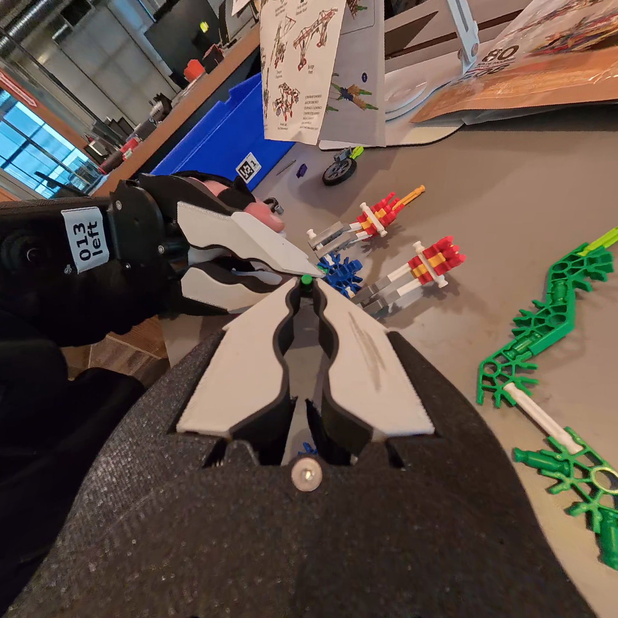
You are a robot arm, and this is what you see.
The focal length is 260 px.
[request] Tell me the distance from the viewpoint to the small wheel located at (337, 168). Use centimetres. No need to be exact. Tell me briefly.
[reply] Maybe 34 cm.
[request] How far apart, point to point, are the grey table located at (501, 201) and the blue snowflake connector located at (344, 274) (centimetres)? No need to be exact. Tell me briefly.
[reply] Somewhere around 13 cm.
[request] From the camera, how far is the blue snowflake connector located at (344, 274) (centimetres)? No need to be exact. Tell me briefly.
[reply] About 19 cm.
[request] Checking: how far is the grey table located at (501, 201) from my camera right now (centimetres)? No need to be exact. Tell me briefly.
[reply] 19 cm.
